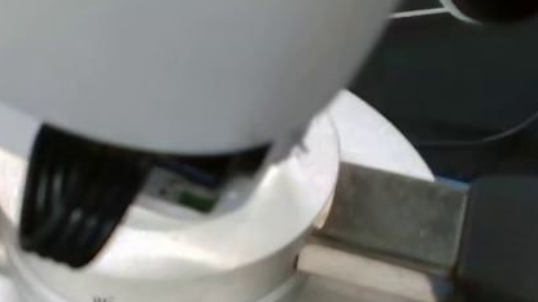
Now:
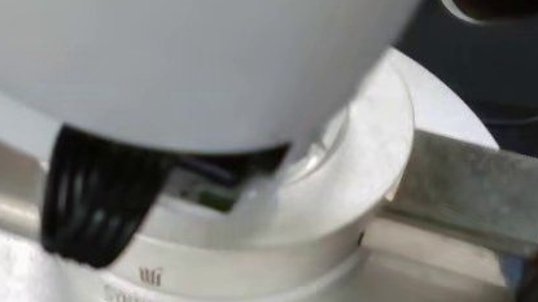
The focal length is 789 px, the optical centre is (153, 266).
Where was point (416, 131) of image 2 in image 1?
[342, 164]
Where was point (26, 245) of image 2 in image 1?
out of view
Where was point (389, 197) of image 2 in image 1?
[318, 224]
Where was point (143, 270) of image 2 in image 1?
[96, 298]
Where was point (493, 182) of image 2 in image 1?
[412, 208]
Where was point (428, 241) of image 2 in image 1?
[355, 264]
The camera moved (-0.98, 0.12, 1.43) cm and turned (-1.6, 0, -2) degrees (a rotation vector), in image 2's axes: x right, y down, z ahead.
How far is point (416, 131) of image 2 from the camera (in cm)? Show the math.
Same point in image 1: (342, 164)
Lens distortion: small
With the camera's turn undone = (342, 164) rotated by (1.6, 0, 2) degrees = (347, 148)
Disparity in x = 347 - 416 = -69 px
Pixels from centre = 347 - 153 = 194 px
Depth = (focal length * move right - pixels from centre * move ahead) / disparity = (789 * (-0.98) - 194 * 1.43) / (-69) = (-773.22 - 277.42) / (-69) = -1050.64 / (-69) = 15.2 cm
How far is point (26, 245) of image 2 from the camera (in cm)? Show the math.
Same point in image 1: out of view, so can't triangulate
Estimated depth: about 17.0 cm
